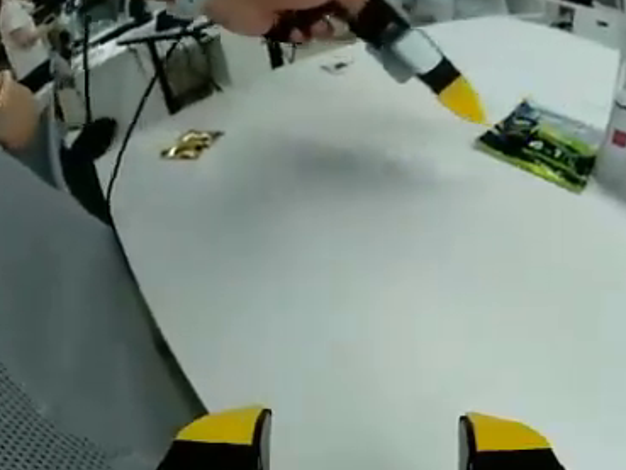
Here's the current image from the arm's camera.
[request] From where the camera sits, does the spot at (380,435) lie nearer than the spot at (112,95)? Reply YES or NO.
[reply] YES.
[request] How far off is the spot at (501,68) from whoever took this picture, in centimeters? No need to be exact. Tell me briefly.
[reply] 48 centimetres or so.
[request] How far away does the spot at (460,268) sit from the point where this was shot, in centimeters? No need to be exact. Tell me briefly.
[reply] Looks like 21 centimetres.
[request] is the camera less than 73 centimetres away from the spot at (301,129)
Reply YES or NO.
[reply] YES.
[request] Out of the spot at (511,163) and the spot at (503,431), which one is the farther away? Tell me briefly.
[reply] The spot at (511,163), I'd say.
